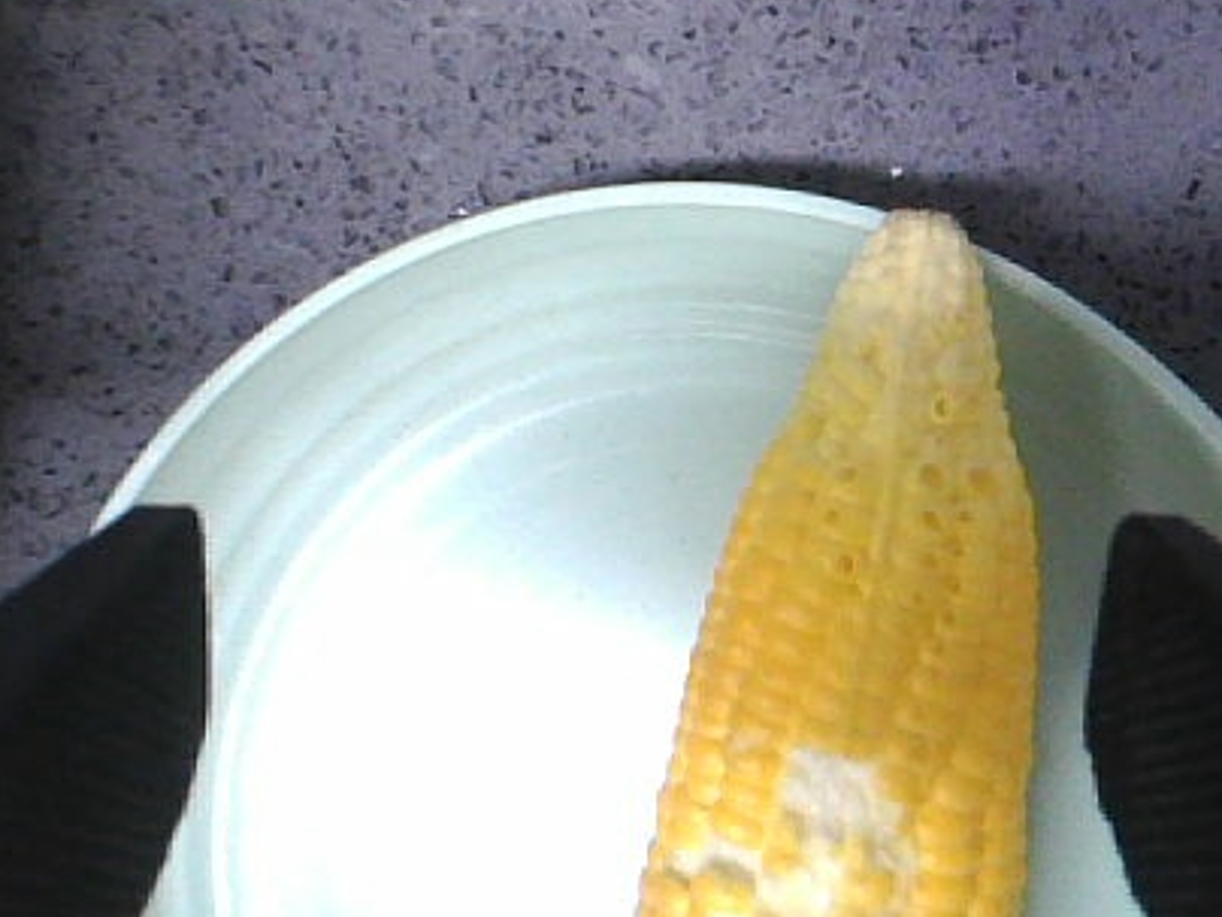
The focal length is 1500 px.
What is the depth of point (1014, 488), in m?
0.175
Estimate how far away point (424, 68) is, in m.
0.237
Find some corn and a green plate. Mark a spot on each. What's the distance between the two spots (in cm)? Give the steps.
Corn: at (836, 867), depth ≈ 15.9 cm
Green plate: at (467, 473), depth ≈ 22.2 cm
Difference across the image ≈ 5.7 cm
Depth difference = 22.2 - 15.9 = 6.3 cm
Distance = √(difference across the image² + depth difference²) = √(5.7² + 6.3²) = 8.5 cm
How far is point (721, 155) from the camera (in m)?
0.230
